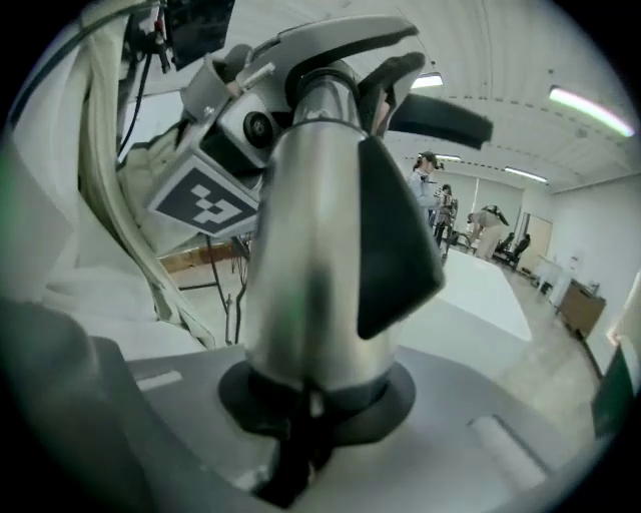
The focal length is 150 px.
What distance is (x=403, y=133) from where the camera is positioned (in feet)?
9.24

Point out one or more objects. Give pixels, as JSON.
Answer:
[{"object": "silver wand", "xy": [304, 261]}]
